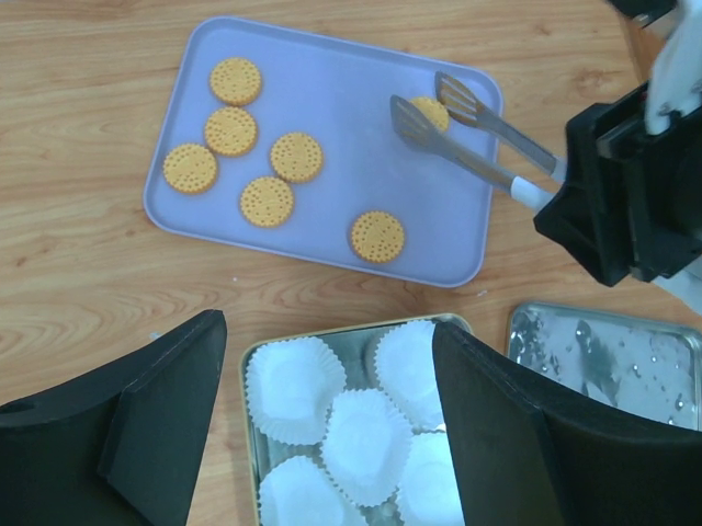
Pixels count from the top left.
Input: Using top-left origin pixel coordinates, which of the silver lid or the cookies has the minimum vertical coordinate?
Output: The cookies.
Input: Is the silver lid less or more of a hazard to an arm working on the left side of the view than to one on the right?
Output: Less.
Input: If an outpainting tool extended the scene outward past the silver lid, away from the cookies, which border would grow, right or left?
Output: Right.
